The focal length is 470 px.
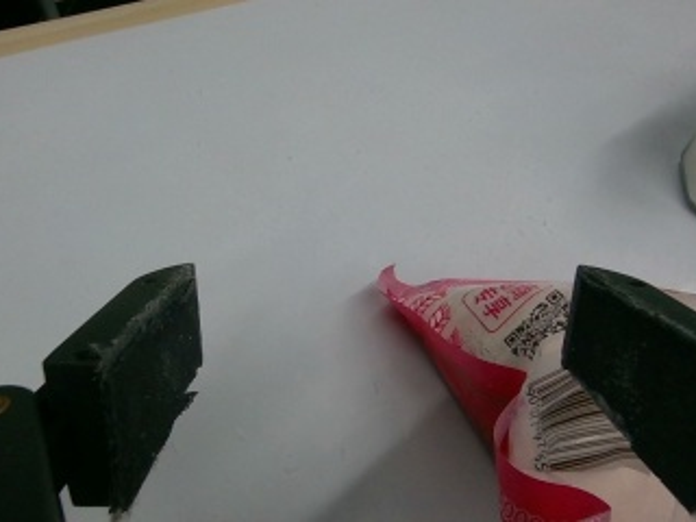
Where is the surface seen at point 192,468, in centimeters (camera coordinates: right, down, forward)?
(-5.0, 6.7, 14.9)

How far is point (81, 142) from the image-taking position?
0.258 meters

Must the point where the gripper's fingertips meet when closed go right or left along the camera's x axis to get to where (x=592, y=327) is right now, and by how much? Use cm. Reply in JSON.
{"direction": "right", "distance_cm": 3.7}

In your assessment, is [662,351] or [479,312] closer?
[662,351]

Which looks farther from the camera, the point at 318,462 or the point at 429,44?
the point at 429,44

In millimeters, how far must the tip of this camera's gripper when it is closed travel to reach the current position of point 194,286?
43

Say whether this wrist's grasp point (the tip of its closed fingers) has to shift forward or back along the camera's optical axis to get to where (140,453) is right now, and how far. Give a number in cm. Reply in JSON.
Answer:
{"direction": "back", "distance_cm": 4.0}

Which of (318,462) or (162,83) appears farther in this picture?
(162,83)

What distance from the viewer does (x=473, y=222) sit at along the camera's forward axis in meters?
0.239

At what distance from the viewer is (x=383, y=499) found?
0.490 ft

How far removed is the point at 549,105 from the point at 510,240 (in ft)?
0.487

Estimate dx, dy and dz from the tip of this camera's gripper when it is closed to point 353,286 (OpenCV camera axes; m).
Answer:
(-0.006, 0.004, 0.093)

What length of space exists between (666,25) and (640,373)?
50.9 centimetres

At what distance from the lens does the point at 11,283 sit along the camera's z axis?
190mm

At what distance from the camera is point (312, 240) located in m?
0.222

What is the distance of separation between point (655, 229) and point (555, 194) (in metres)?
0.053

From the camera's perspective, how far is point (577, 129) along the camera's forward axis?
310 millimetres

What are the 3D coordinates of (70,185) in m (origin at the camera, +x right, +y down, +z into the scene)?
(-0.139, -0.038, 0.233)

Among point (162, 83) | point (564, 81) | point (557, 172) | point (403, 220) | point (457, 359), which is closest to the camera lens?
point (457, 359)

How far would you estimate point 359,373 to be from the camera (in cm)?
17.8

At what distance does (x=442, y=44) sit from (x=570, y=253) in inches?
8.99

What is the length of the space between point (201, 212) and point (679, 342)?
0.202 metres

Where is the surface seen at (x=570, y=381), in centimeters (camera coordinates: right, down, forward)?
(4.8, 2.6, 10.1)

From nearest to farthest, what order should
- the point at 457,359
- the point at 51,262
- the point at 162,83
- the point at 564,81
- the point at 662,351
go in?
the point at 662,351 → the point at 457,359 → the point at 51,262 → the point at 162,83 → the point at 564,81

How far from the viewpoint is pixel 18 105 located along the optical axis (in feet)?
0.908

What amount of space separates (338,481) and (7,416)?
0.113m

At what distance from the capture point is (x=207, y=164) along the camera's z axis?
0.830 ft
